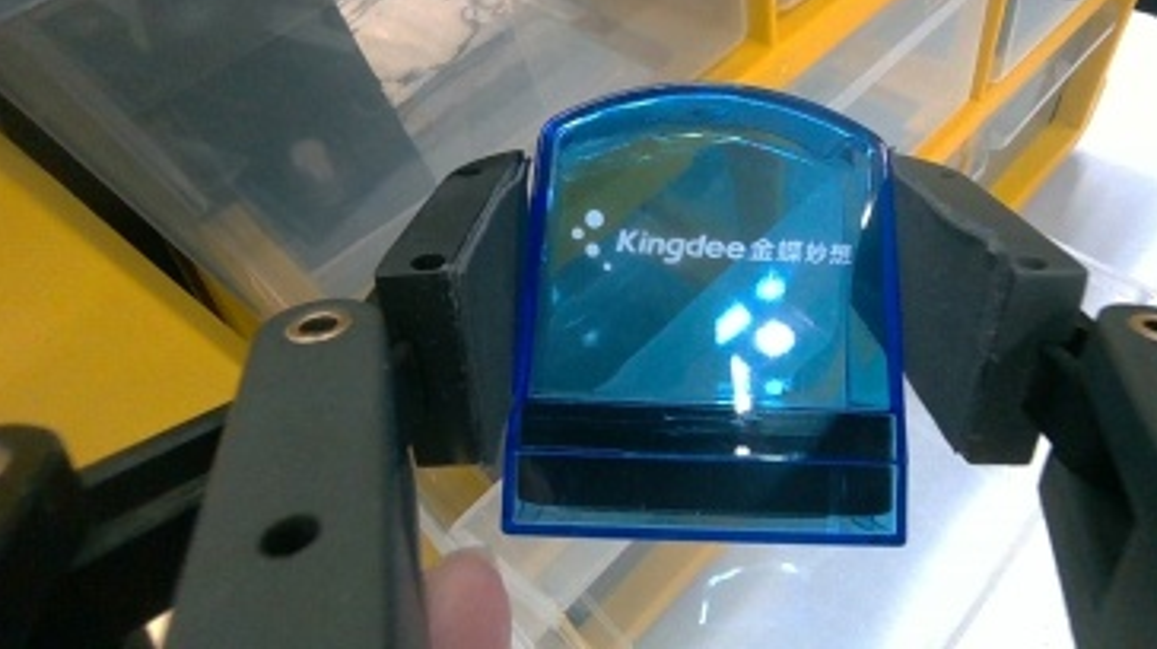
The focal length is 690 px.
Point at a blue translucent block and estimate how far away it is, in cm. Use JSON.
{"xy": [707, 415], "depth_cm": 9.4}
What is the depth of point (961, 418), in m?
0.088
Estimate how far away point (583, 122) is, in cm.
10.3
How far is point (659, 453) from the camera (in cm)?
9.2
